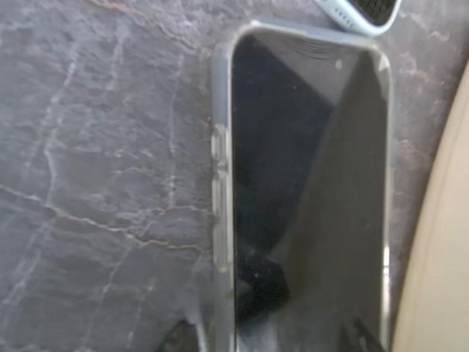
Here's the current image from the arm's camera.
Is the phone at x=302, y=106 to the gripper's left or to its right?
right
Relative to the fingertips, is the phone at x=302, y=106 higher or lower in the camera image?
higher
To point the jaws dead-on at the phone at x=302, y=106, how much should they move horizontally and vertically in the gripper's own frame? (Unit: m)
0.01 m to the right, 0.06 m up
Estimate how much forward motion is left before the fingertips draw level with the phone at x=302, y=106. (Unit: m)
roughly 0.04 m
